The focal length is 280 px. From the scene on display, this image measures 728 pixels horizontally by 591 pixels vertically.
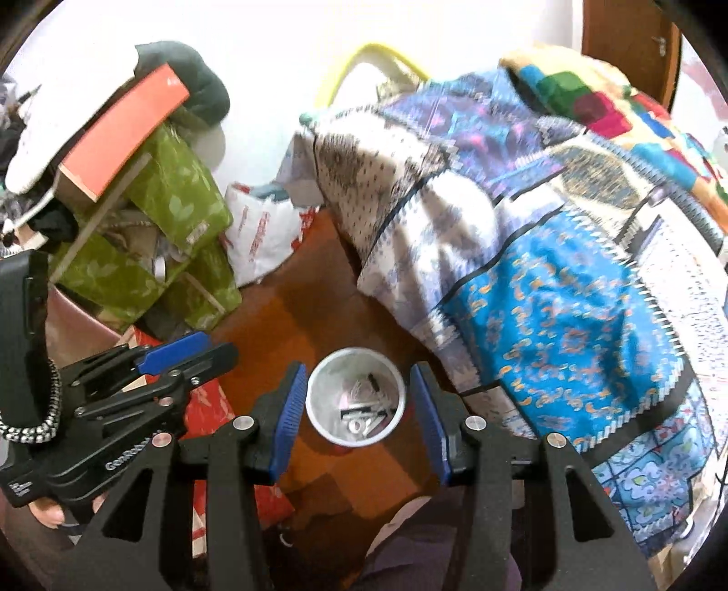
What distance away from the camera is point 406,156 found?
0.273 m

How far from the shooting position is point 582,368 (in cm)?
21.2

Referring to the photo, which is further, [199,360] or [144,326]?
[144,326]

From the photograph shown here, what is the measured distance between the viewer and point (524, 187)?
277 millimetres

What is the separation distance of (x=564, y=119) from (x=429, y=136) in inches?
18.67

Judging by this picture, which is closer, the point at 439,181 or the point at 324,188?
the point at 439,181

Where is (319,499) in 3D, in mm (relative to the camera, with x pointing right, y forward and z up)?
(-88, 556, -484)

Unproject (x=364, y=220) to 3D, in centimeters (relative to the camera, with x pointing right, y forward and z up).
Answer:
(1.2, 37.4, 11.0)

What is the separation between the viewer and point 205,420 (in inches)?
21.18

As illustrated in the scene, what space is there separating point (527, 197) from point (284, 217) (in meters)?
0.700

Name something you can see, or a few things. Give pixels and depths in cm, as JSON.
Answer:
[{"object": "draped bed", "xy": [546, 291], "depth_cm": 23.0}, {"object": "wooden floor", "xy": [291, 313], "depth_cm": 81.0}, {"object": "bin", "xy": [355, 404], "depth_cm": 63.1}, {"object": "white shopping bag", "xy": [259, 237], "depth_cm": 79.8}]

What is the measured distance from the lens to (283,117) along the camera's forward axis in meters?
0.836

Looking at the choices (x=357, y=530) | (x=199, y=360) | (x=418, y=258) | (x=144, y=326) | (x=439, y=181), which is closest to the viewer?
(x=199, y=360)

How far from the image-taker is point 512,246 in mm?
246

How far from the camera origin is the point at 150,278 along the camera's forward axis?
1.670 ft

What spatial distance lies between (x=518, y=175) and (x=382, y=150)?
17.6 cm

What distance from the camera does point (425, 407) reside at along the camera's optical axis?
94 mm

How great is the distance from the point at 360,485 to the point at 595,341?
57.6 cm
